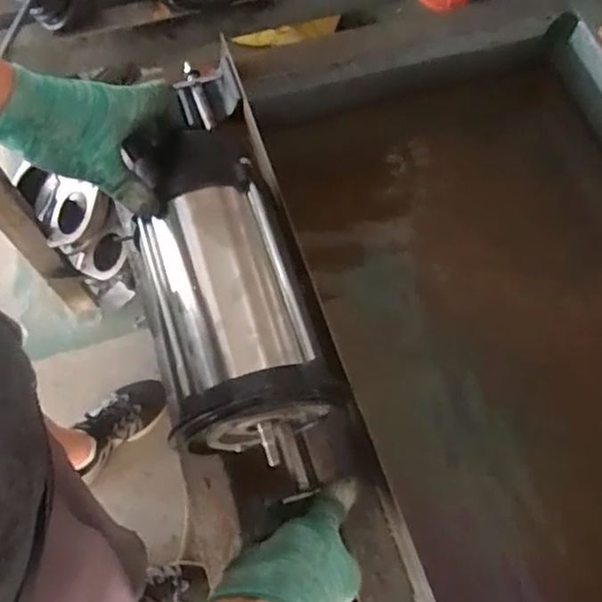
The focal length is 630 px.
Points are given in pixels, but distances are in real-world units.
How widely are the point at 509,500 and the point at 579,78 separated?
545 millimetres

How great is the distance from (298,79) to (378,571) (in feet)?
1.774

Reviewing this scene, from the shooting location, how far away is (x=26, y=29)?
740 mm

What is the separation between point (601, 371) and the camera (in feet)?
2.518

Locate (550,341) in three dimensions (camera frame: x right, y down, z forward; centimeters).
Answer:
(31.6, 5.1, 79.3)

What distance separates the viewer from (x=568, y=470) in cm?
78.9

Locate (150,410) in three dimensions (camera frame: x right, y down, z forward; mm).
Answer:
(-315, 228, 1311)

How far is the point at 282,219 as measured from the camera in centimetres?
56.8

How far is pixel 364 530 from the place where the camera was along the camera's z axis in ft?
1.715

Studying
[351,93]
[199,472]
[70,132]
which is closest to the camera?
[70,132]

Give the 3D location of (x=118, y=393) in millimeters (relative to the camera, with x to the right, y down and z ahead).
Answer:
(-386, 195, 1329)

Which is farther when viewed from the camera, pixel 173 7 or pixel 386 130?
pixel 386 130

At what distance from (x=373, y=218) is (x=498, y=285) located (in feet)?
0.612

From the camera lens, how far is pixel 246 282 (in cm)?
48.4

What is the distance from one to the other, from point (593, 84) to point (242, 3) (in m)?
0.444

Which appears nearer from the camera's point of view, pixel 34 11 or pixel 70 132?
pixel 70 132

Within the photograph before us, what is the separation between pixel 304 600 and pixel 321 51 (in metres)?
0.597

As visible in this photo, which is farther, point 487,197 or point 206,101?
point 487,197

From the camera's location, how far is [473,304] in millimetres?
827

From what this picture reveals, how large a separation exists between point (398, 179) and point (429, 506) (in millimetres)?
444

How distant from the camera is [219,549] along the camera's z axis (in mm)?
532

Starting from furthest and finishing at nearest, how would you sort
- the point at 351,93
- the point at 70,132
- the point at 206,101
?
the point at 351,93
the point at 206,101
the point at 70,132

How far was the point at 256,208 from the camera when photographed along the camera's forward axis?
0.521 m
